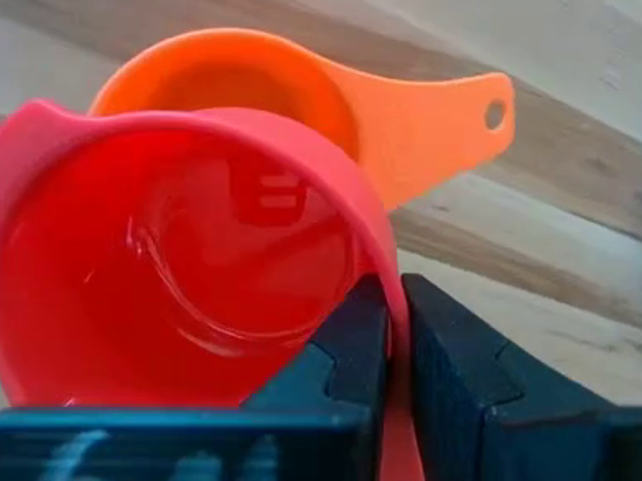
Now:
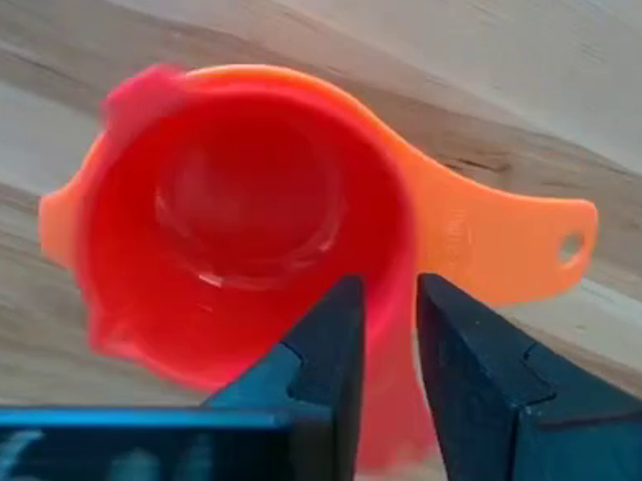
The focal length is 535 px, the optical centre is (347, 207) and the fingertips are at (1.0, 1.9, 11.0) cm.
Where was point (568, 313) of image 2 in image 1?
[495, 218]
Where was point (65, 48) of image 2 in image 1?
out of view
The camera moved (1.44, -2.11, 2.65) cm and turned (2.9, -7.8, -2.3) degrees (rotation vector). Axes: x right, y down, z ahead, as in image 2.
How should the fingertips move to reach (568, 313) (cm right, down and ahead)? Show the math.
Match in image 1: (495, 218)
Lens distortion: small
With the camera's turn undone = (495, 218) rotated by (-2.9, 7.8, 2.3) degrees = (576, 254)
Shift in y = 254 − 313 = -59 px
Pixels from centre = 254 − 207 = 47 px
Depth = (focal length × move down − pixels from centre × move ahead) ÷ shift = (535 × (-2.11) − 47 × 2.65) ÷ (-59) = (-1128.85 − 124.55) ÷ (-59) = -1253.4 ÷ (-59) = 21.2 cm
Right of the camera = (x − centre x) × depth ÷ focal length = (568 − 347) × 21.2 ÷ 535 = 8.8 cm
Down from the camera = (y − centre y) × depth ÷ focal length = (313 − 207) × 21.2 ÷ 535 = 4.2 cm
From the fingertips = (right, down, depth) − fingertips = (8.8, 4.2, 21.2) − (1.0, 1.9, 11.0) = (7.8, 2.3, 10.2) cm
Would the fingertips close on that exact spot? no
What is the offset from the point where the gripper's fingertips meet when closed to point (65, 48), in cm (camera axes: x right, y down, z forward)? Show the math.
Match in image 1: out of view, so can't triangulate
Depth by eye ≈ 16.4 cm
Right of the camera ≈ -8.8 cm
Down from the camera ≈ -4.9 cm
From the fingertips = (right, down, depth) − fingertips = (-8.8, -4.9, 16.4) − (1.0, 1.9, 11.0) = (-9.8, -6.8, 5.4) cm
Would the fingertips close on that exact spot? no
